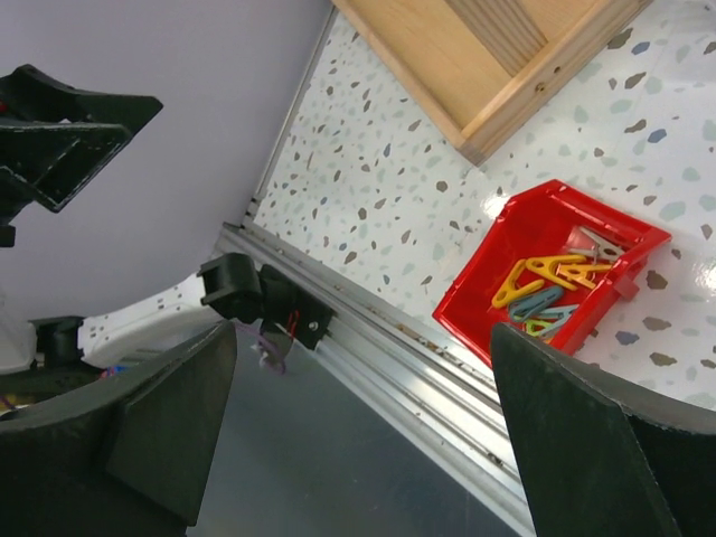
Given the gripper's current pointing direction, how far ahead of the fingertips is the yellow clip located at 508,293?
19.7 cm
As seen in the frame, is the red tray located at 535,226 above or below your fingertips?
above
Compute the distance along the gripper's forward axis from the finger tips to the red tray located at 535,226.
24.5 cm
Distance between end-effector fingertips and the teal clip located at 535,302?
32.9 cm
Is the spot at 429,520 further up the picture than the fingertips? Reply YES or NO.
NO
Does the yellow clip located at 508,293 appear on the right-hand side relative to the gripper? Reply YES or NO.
YES
